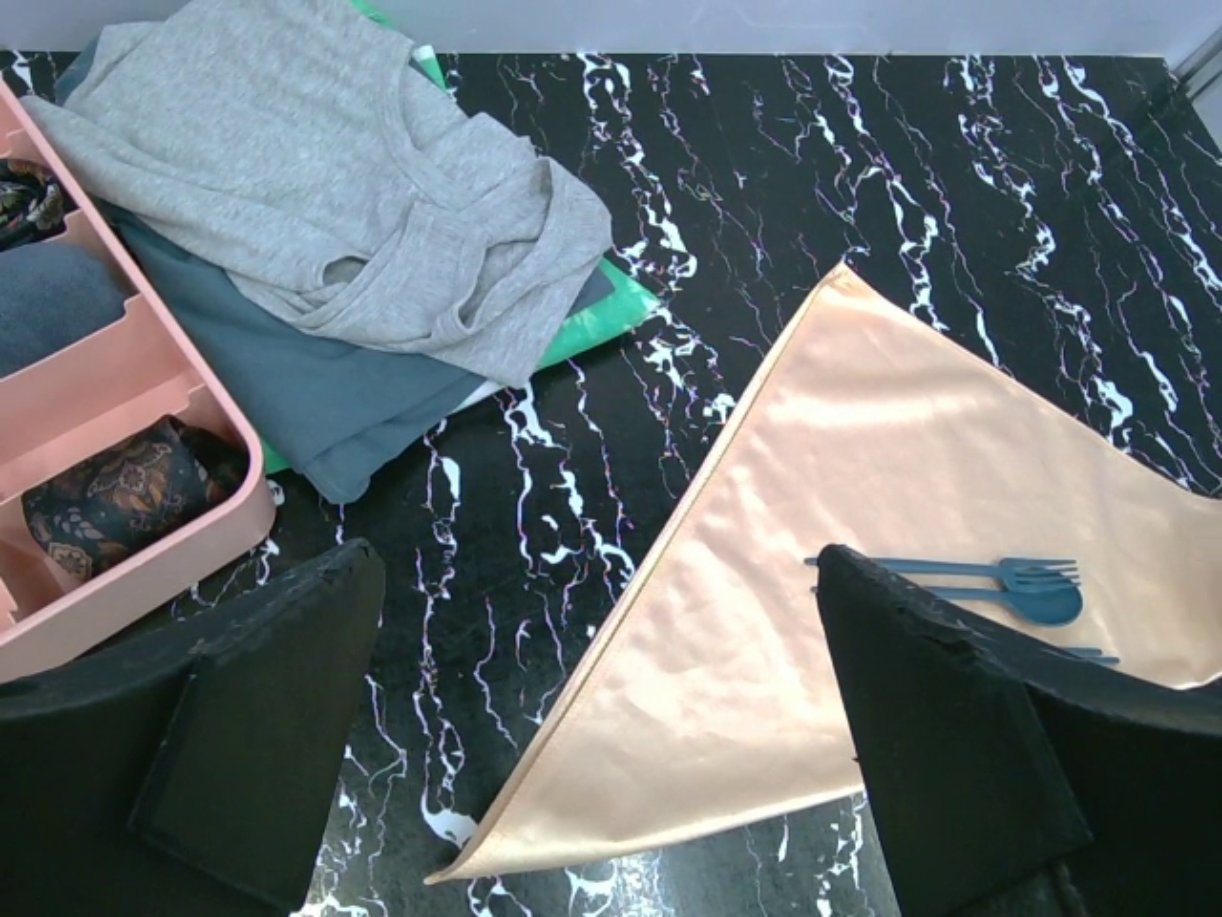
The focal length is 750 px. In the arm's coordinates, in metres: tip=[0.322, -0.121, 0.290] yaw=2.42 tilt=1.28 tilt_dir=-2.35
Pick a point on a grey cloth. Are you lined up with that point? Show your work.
Grey cloth: pixel (388, 220)
Spot straight below the gripper: (507, 702)
Error right in the picture ≈ -0.090 m
Error up in the picture ≈ 0.259 m
Picture right, in the arm's axes = (cos(yaw), sin(yaw)) = (cos(2.42), sin(2.42)) = (-0.751, 0.661)
Picture up, in the arm's axes = (-sin(yaw), cos(yaw)) = (-0.661, -0.751)
Move = error right × picture right + error up × picture up = -0.090 × (-0.751, 0.661) + 0.259 × (-0.661, -0.751) = (-0.104, -0.254) m
Goal = tip + move = (0.322, -0.121) + (-0.104, -0.254) = (0.218, -0.375) m
Distance to move = √((-0.104)² + (-0.254)²) = 0.274 m
Lined up (within 0.02 m)? 0.274 ≥ 0.02, so no
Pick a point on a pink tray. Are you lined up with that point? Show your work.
Pink tray: pixel (69, 405)
Spot straight below the gripper: (507, 702)
Error right in the picture ≈ -0.238 m
Error up in the picture ≈ 0.136 m
Picture right, in the arm's axes = (cos(yaw), sin(yaw)) = (cos(2.42), sin(2.42)) = (-0.751, 0.661)
Picture up, in the arm's axes = (-sin(yaw), cos(yaw)) = (-0.661, -0.751)
Move = error right × picture right + error up × picture up = -0.238 × (-0.751, 0.661) + 0.136 × (-0.661, -0.751) = (0.089, -0.259) m
Goal = tip + move = (0.322, -0.121) + (0.089, -0.259) = (0.411, -0.380) m
Distance to move = √(0.089² + (-0.259)²) = 0.274 m
Lined up (within 0.02 m)? 0.274 ≥ 0.02, so no
